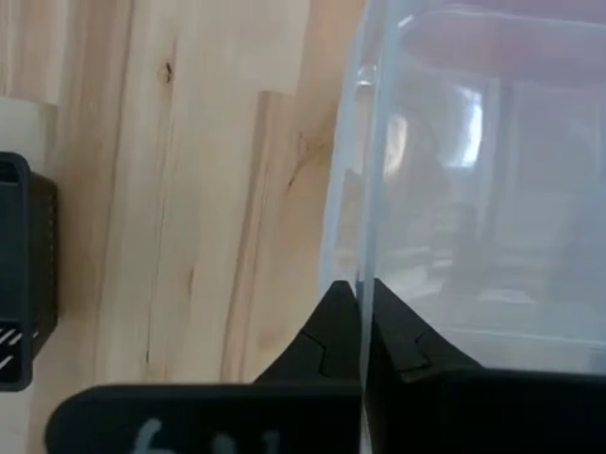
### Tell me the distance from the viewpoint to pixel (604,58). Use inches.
It's about 7.7 inches away.

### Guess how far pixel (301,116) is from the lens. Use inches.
It's 9.9 inches away.

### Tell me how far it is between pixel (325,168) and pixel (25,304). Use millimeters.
That's roughly 176 millimeters.

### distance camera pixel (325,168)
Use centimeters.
The camera is 25.6 centimeters from pixel (325,168).

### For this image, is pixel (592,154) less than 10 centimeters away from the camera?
No

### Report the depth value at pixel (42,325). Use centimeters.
Roughly 21.9 centimeters.

